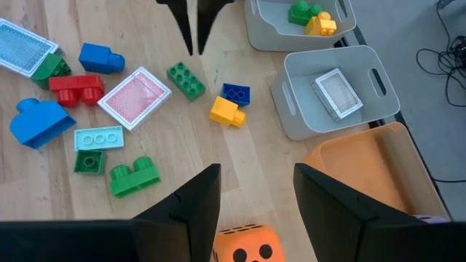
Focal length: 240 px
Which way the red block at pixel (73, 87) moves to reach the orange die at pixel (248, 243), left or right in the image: right.
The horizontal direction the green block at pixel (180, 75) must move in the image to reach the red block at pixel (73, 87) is left.
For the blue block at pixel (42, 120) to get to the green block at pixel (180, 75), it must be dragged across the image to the right.
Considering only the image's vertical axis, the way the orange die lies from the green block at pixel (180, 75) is down.
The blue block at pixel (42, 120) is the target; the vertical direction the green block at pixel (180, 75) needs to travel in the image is down.
